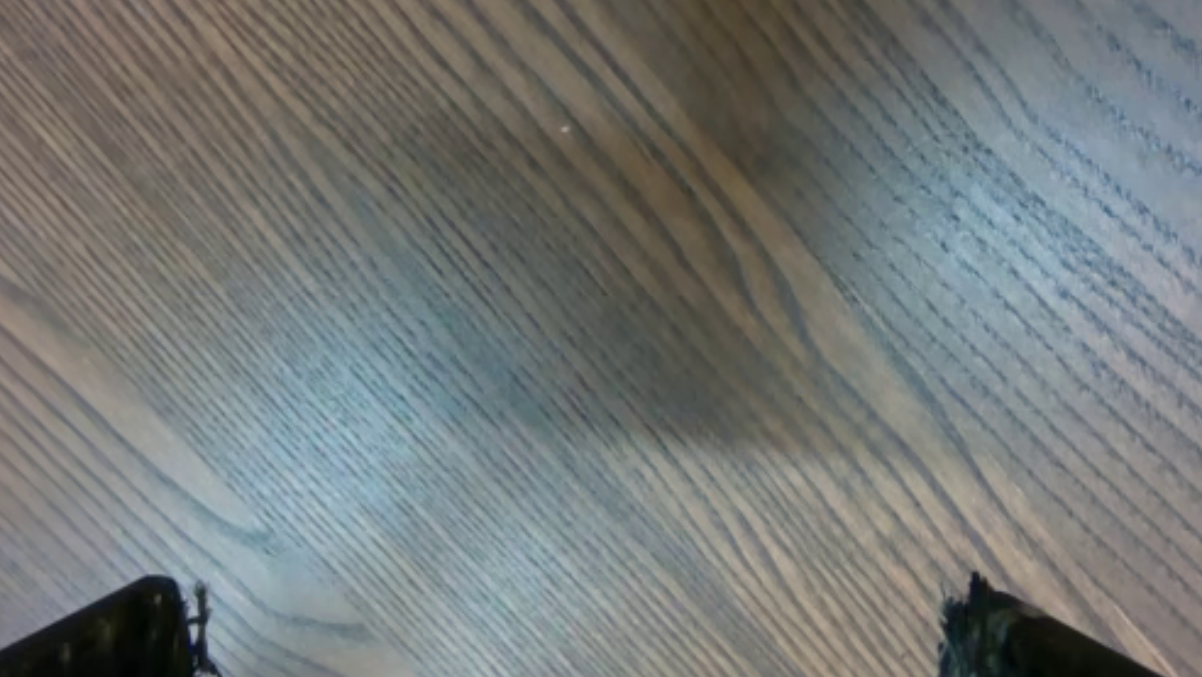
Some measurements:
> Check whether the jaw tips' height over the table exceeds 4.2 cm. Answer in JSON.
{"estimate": true}
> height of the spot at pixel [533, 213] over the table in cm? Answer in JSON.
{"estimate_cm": 0.0}
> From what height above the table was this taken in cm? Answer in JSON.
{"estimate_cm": 18.2}
